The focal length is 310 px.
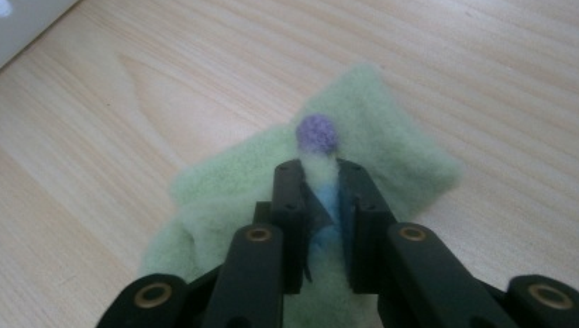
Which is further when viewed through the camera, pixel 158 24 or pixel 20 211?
pixel 158 24

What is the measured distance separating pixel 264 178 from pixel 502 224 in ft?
0.28

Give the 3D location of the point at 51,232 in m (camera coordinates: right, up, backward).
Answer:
(-0.100, -0.029, -0.128)

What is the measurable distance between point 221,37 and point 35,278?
0.13m

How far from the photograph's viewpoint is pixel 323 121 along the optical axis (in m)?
0.11

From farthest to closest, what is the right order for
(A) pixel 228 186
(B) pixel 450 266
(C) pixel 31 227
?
(C) pixel 31 227 > (A) pixel 228 186 > (B) pixel 450 266

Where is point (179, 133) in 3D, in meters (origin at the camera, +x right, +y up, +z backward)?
(-0.049, 0.014, -0.138)

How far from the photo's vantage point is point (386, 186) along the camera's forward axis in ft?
0.32

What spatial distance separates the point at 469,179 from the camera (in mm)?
116

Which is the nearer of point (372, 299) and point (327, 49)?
point (372, 299)

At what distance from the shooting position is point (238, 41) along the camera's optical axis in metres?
0.15

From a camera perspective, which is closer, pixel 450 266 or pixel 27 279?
pixel 450 266

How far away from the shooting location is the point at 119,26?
0.17 meters

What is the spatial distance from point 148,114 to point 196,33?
0.05 metres

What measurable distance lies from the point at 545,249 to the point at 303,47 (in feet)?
0.41

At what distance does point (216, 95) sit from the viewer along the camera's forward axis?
14.2cm

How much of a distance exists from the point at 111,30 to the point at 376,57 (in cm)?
14.0

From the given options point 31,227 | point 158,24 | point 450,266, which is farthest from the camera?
point 158,24

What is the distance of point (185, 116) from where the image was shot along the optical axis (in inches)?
5.53

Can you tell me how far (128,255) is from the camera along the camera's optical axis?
0.12 metres

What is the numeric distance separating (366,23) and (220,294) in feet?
0.46

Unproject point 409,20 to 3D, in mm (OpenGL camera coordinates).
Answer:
(57, 69, -145)

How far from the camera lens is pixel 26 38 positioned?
0.521 ft
